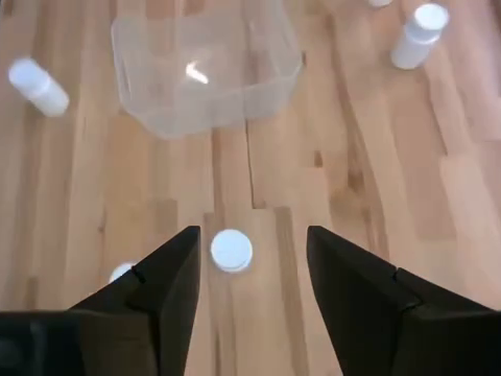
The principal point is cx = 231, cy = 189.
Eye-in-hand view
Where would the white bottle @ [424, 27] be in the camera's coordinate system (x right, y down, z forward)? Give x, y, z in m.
(0.217, -0.177, 0.371)
